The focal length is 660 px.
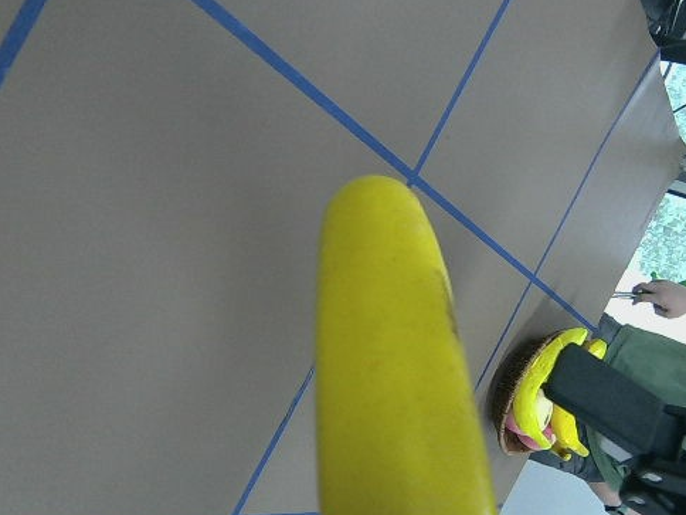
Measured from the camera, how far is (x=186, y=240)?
0.503m

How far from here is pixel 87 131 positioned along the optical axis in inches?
16.38

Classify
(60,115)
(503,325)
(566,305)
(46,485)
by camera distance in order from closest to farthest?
(60,115) → (46,485) → (503,325) → (566,305)

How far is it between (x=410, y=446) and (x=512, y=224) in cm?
78.2

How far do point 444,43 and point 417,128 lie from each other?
0.275ft

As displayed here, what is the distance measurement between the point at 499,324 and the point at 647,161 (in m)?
0.442

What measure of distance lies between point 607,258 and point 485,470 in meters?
1.152

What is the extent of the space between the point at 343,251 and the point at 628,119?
98.9cm

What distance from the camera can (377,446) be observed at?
0.130 meters

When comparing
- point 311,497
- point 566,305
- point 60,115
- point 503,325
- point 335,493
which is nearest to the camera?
point 335,493

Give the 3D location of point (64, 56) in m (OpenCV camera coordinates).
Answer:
(-0.163, -0.118, 0.389)

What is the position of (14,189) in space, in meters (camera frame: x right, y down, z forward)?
(-0.196, -0.041, 0.398)

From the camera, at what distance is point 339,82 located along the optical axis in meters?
0.554

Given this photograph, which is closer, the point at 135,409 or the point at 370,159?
the point at 135,409

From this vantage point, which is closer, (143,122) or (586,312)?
(143,122)

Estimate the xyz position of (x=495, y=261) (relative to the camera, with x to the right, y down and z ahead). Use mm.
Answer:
(206, 6, 884)

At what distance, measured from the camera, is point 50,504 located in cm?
50.7

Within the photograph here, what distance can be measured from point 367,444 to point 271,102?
0.415 m

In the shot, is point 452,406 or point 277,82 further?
point 277,82

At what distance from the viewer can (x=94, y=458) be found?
520mm

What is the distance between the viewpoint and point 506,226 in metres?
0.868

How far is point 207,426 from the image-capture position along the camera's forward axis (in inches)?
23.63

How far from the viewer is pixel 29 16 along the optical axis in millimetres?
368
